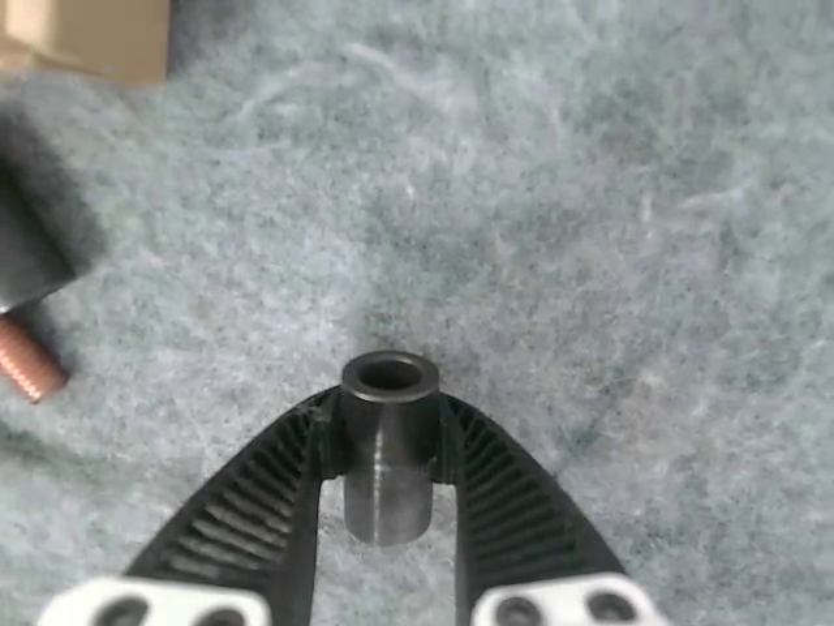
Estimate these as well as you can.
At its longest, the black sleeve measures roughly 0.039 m.
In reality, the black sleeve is 0.017 m wide.
